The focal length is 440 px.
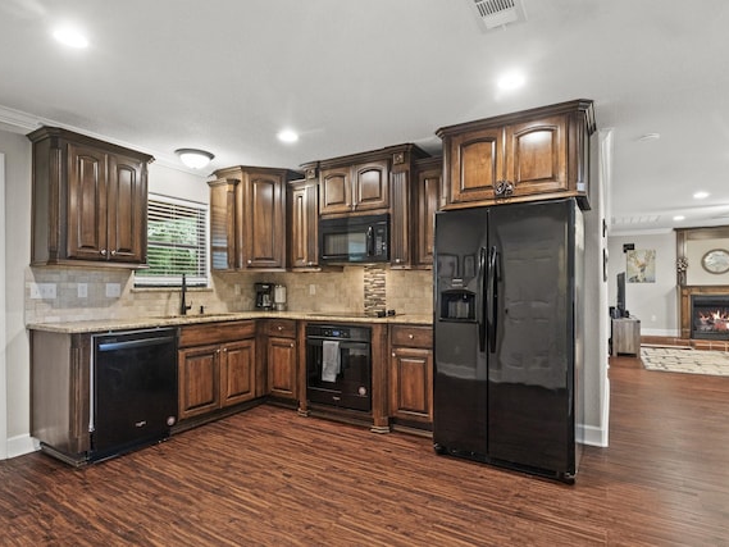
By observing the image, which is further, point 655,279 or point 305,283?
point 655,279

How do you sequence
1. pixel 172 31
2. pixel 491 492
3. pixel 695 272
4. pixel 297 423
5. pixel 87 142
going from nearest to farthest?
pixel 172 31 → pixel 491 492 → pixel 87 142 → pixel 297 423 → pixel 695 272

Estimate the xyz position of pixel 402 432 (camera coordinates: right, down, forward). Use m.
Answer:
(0.33, 1.36, 3.74)

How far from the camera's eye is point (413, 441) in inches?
140

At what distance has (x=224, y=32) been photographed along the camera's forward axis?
2155 millimetres

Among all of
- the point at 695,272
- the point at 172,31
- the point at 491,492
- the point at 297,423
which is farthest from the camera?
the point at 695,272

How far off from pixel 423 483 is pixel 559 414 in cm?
98

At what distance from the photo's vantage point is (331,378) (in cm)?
403

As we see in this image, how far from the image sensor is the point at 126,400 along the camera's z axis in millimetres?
3209

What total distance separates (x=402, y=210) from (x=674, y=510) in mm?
2820

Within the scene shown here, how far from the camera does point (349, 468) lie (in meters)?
2.99

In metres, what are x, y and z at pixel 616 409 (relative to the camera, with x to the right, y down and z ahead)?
(2.57, 1.38, 4.50)

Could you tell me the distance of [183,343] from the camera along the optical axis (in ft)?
12.1

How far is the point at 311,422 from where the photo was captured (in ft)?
13.2

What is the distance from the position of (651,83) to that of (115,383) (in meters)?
4.13

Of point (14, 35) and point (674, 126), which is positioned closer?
point (14, 35)

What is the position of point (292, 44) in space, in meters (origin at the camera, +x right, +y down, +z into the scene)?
(-0.38, -1.20, 2.27)

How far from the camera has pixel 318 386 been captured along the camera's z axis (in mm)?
4111

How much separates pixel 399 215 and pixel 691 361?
6121 millimetres

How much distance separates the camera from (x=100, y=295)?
12.3 ft

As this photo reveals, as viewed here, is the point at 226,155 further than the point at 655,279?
No

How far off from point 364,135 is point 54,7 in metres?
2.25

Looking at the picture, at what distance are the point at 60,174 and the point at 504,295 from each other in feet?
11.0
